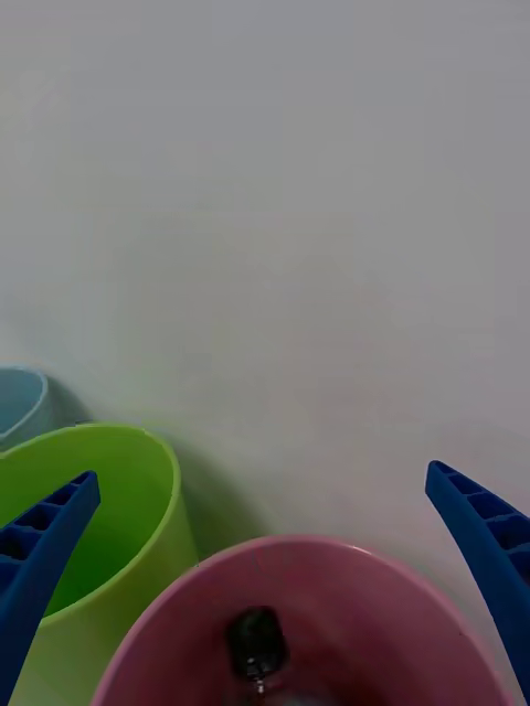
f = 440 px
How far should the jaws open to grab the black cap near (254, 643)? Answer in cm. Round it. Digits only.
3

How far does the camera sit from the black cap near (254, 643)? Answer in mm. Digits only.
242

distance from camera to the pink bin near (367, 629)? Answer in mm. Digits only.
237

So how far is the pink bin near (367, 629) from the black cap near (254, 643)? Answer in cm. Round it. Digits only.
6

